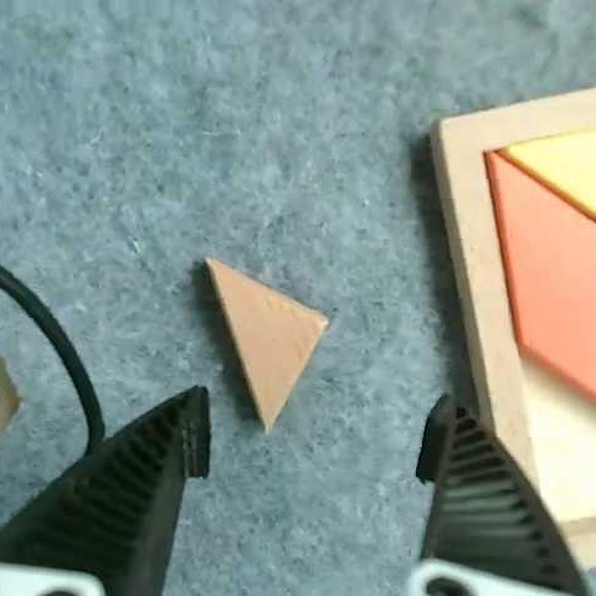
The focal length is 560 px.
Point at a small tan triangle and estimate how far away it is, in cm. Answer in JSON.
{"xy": [277, 332], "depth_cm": 14.4}
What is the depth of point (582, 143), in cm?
13.8
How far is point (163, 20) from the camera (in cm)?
14.5
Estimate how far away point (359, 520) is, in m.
0.154
